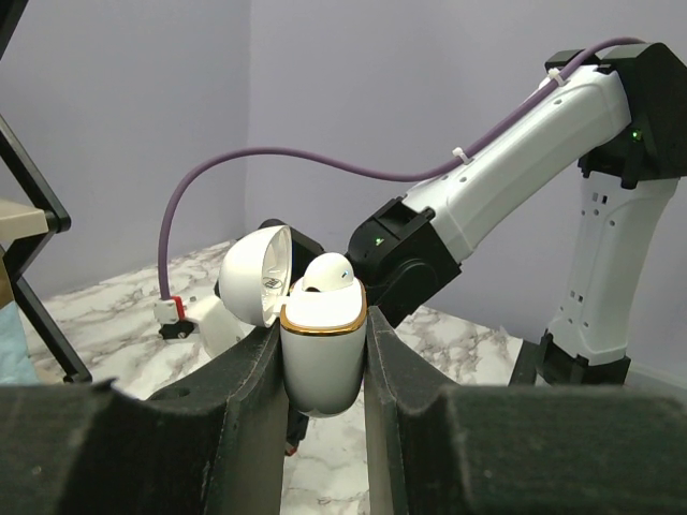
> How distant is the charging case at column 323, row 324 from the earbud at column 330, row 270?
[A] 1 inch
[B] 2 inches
[A]
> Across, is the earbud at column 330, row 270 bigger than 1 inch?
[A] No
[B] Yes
[A]
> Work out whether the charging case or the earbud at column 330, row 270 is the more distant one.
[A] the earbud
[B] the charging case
[A]
